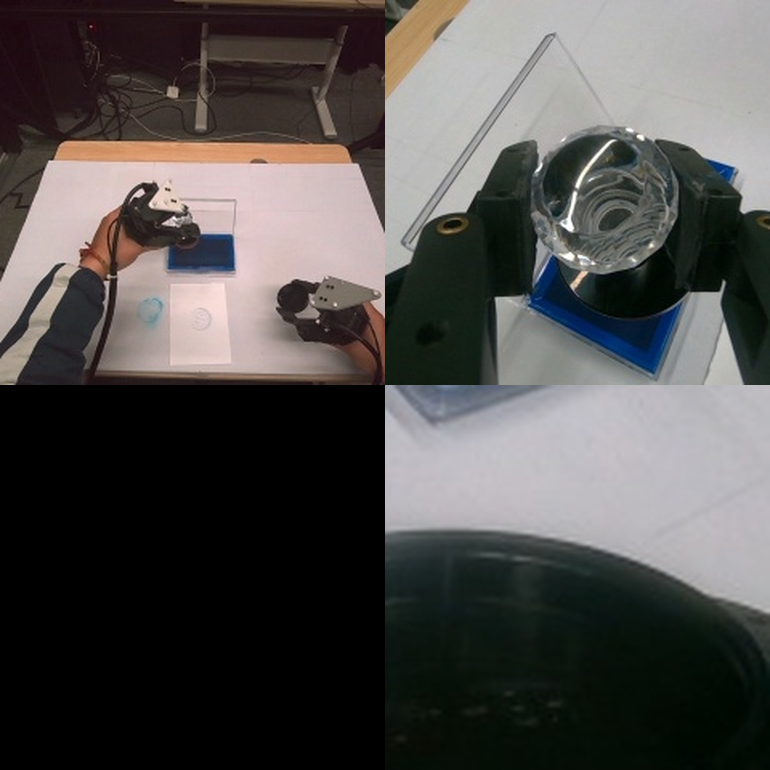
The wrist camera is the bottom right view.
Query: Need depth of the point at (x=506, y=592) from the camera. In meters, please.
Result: 0.119 m
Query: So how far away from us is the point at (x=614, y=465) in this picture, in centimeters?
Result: 22.4 cm
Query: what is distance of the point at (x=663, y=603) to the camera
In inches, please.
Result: 4.4 in
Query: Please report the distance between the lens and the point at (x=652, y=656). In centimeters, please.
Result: 11.0 cm
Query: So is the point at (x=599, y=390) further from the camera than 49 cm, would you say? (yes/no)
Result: no
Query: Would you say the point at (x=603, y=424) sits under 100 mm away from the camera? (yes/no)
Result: no
